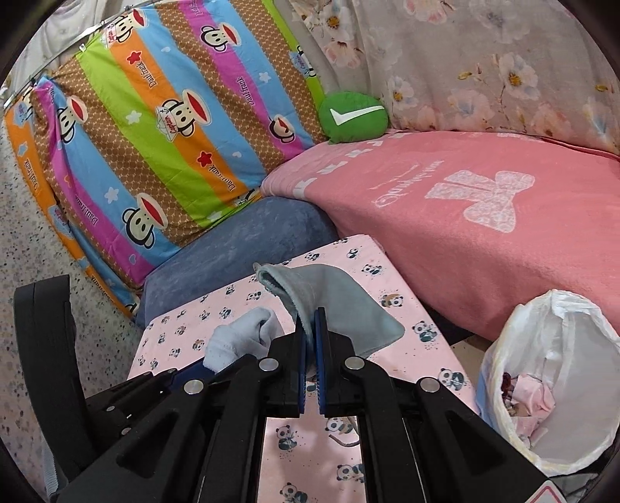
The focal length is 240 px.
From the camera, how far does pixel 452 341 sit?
48.1 centimetres

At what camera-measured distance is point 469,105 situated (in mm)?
630

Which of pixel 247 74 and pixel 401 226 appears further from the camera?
pixel 247 74

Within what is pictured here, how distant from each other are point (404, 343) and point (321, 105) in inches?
47.28

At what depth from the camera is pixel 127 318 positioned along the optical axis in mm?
759

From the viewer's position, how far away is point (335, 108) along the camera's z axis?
1.029 m

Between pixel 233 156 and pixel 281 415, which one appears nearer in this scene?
pixel 281 415

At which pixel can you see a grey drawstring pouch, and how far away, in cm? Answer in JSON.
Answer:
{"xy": [333, 298], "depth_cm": 13.7}

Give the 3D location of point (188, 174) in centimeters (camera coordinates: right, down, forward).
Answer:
(-49.1, -34.4, 82.3)

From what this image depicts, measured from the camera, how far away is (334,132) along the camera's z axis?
1089mm

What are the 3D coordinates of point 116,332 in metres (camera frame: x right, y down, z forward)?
(-0.737, 0.270, 0.654)

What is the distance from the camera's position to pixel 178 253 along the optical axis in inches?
36.53

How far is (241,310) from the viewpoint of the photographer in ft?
1.523

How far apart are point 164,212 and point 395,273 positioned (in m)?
0.880

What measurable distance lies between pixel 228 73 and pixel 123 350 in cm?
117.8

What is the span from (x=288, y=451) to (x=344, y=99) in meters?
1.333

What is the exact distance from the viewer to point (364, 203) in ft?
1.809

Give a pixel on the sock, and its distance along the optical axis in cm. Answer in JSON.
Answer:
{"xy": [240, 341], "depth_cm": 14.8}

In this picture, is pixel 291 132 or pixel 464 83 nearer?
pixel 464 83
